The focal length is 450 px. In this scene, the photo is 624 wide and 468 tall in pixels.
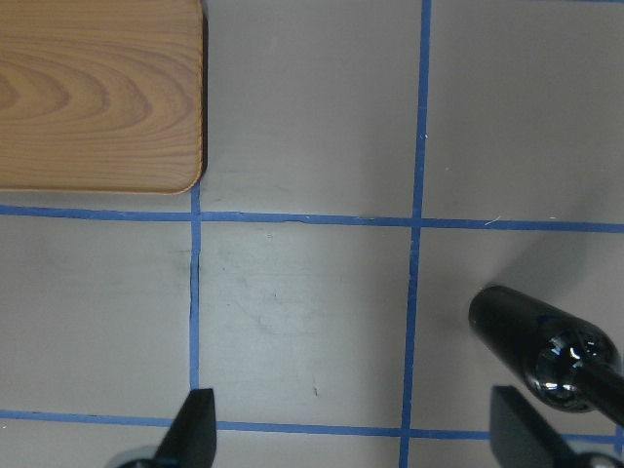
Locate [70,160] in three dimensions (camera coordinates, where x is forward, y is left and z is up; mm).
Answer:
(490, 267, 79)

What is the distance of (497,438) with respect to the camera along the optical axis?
0.462 ft

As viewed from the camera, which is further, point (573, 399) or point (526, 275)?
point (526, 275)

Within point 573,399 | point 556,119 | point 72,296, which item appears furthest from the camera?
point 72,296

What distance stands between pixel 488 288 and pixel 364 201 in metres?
0.166

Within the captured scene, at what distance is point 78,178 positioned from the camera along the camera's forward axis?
1.613 feet

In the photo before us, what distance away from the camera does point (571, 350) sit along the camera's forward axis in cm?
33.1

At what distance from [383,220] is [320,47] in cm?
19.6

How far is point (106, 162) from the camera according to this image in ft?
1.605

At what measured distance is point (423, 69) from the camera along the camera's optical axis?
0.475 m

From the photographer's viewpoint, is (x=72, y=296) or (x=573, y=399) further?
(x=72, y=296)

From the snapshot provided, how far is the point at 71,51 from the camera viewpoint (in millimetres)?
480

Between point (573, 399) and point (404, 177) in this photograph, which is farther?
point (404, 177)

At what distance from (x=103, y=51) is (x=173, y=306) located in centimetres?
28.5

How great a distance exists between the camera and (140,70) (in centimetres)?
48.0

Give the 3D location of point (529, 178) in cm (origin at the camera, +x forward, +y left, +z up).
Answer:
(48.3, -22.9, 5.8)

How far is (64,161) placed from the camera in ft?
1.609

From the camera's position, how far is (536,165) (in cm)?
48.1

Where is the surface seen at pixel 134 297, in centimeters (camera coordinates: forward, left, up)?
(50.6, 20.4, -7.3)

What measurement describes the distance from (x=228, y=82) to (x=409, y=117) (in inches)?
7.71

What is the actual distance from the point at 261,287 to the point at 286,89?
0.709 ft

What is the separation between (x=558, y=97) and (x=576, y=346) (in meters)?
0.275

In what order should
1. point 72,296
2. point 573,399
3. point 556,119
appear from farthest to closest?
point 72,296, point 556,119, point 573,399

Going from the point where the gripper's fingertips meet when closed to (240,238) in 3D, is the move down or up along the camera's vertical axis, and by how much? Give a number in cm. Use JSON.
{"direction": "up", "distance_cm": 5.3}

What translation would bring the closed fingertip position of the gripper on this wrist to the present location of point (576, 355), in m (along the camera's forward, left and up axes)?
(0.166, -0.177, -0.030)

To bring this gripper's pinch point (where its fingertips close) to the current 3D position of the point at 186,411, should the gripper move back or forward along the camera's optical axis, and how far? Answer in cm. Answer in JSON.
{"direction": "back", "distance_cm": 3.2}

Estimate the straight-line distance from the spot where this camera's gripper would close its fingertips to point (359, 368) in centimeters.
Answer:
36.0
